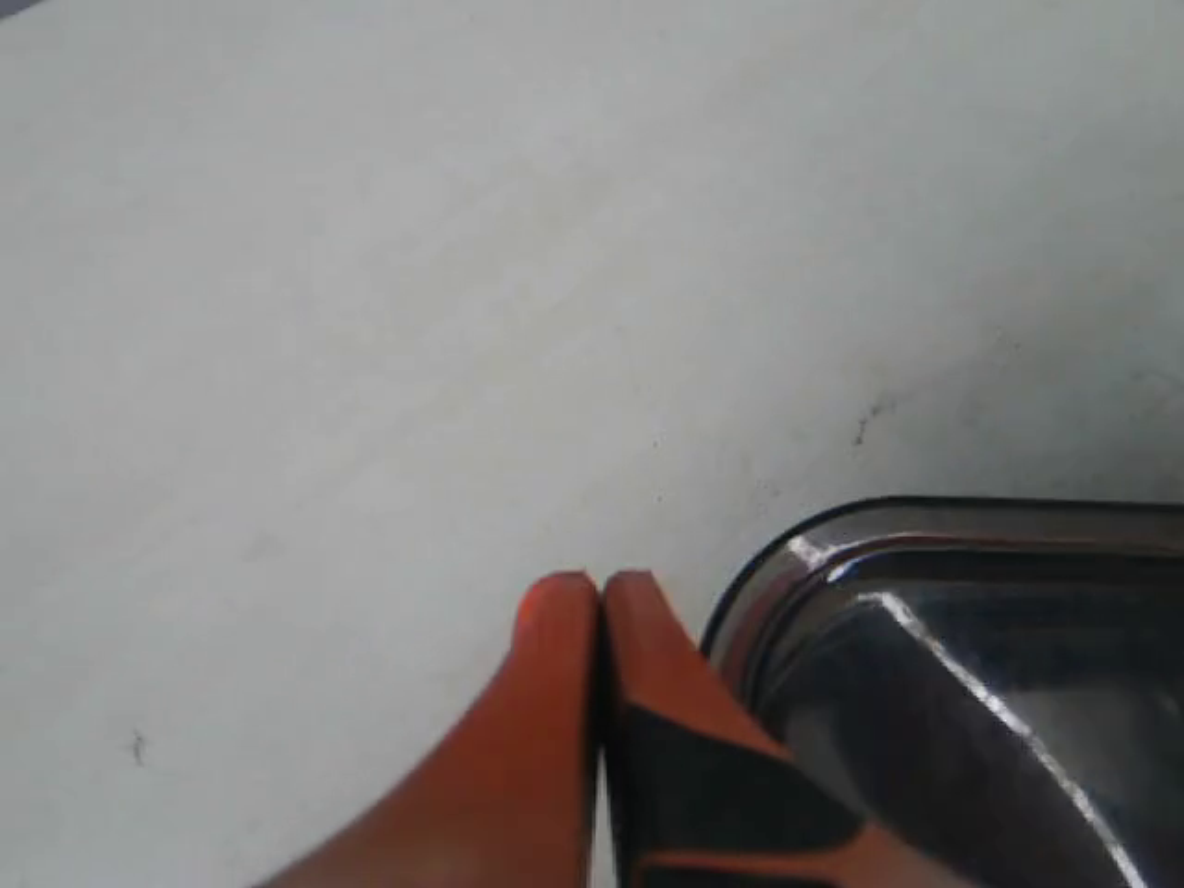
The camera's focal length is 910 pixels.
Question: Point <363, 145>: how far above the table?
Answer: approx. 0 mm

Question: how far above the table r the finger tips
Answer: approx. 108 mm

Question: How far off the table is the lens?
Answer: approx. 231 mm

